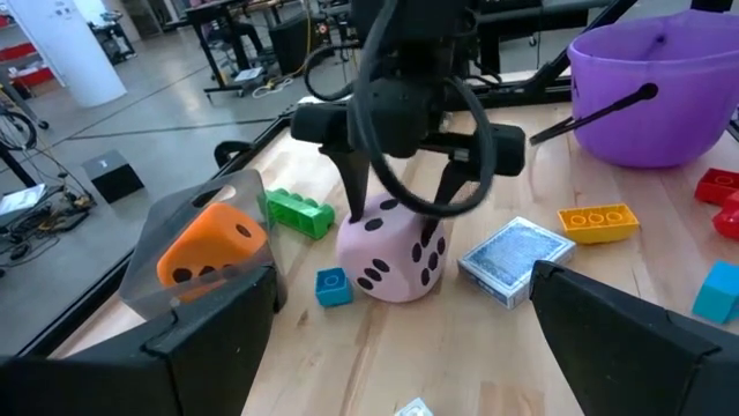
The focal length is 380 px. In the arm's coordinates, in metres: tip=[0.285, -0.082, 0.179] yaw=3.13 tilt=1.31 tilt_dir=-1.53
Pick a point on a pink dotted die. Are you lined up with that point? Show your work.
Pink dotted die: at (393, 260)
Going straight down, the gripper lands: below the image
Gap right in the image ≈ -0.020 m
Gap up in the image ≈ 0.153 m
Image right, in the arm's axes = (cos(yaw), sin(yaw)) = (cos(3.13), sin(3.13)) = (-1.000, 0.012)
Image up, in the arm's axes = (-sin(yaw), cos(yaw)) = (-0.012, -1.000)
Move = gap right × image right + gap up × image up = -0.020 × (-1.000, 0.012) + 0.153 × (-0.012, -1.000) = (0.018, -0.153) m
Goal = tip + move = (0.285, -0.082) + (0.018, -0.153) = (0.303, -0.235) m
Length of the move = √(0.018² + (-0.153)²) = 0.154 m
Lined up (within 0.02 m)? 0.154 ≥ 0.02, so no
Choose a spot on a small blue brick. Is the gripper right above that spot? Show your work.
Small blue brick: at (333, 287)
Going straight down, the gripper lands: below the image
Gap right in the image ≈ -0.086 m
Gap up in the image ≈ 0.178 m
Image right, in the arm's axes = (cos(yaw), sin(yaw)) = (cos(3.13), sin(3.13)) = (-1.000, 0.012)
Image up, in the arm's axes = (-sin(yaw), cos(yaw)) = (-0.012, -1.000)
Move = gap right × image right + gap up × image up = -0.086 × (-1.000, 0.012) + 0.178 × (-0.012, -1.000) = (0.084, -0.179) m
Goal = tip + move = (0.285, -0.082) + (0.084, -0.179) = (0.369, -0.261) m
Length of the move = √(0.084² + (-0.179)²) = 0.198 m
Lined up (within 0.02 m)? 0.198 ≥ 0.02, so no
